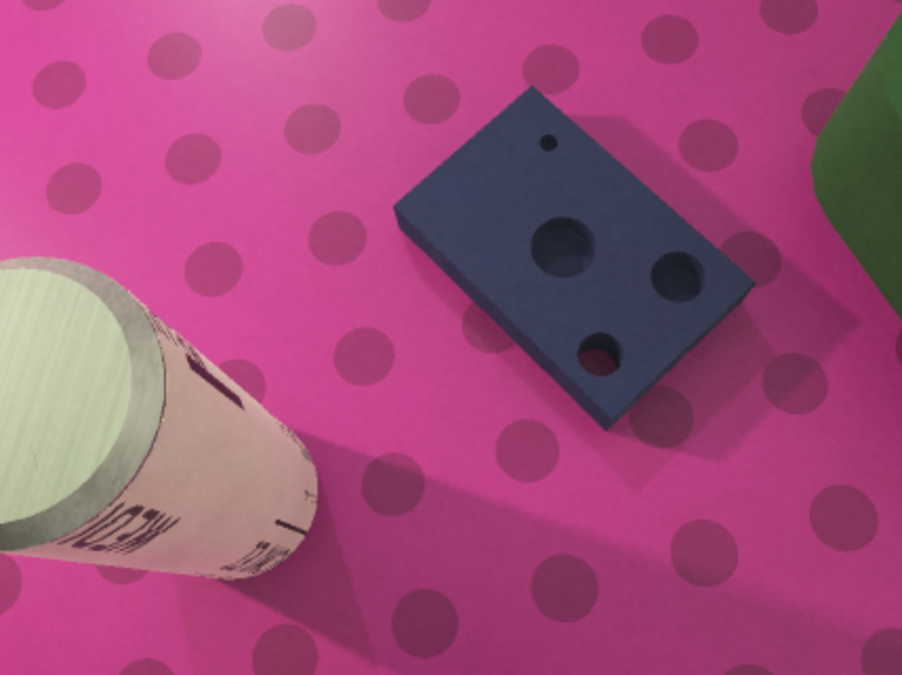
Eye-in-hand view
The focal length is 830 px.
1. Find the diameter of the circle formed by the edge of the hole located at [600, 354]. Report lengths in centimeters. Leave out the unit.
1.4
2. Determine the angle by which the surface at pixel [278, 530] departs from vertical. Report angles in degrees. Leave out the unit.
0
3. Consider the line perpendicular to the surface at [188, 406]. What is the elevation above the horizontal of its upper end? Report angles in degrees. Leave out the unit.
0
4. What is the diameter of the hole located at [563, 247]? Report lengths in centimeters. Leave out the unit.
2.1
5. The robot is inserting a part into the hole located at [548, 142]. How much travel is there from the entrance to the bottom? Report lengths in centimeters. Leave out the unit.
0.5
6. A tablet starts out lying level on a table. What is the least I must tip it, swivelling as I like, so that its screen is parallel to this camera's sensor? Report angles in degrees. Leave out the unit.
19
